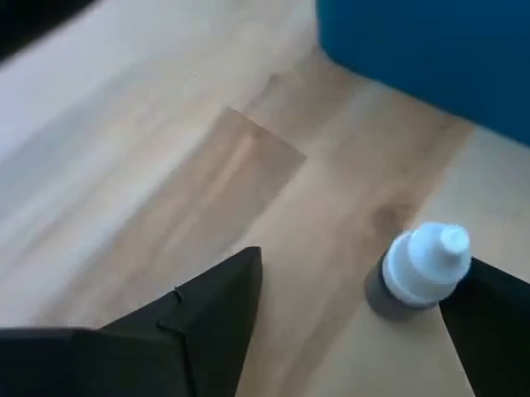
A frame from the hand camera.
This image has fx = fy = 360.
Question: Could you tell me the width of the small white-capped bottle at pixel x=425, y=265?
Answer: 2.1 centimetres

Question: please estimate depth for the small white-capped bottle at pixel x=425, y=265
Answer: 8.7 centimetres

